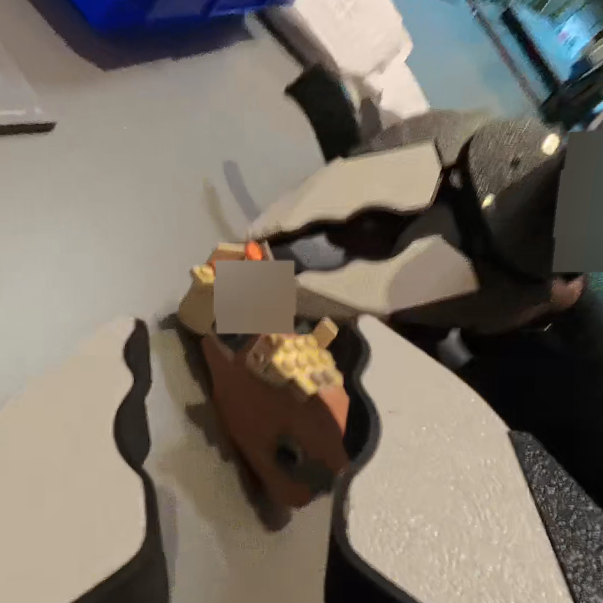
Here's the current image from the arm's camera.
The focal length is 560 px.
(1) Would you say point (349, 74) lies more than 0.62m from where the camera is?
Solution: No
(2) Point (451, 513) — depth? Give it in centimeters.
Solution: About 8cm
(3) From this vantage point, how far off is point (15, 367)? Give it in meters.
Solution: About 0.16m
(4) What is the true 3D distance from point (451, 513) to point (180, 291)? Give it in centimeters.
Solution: About 18cm
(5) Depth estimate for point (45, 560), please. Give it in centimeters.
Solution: About 6cm
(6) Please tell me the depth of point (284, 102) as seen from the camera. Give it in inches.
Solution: About 16in
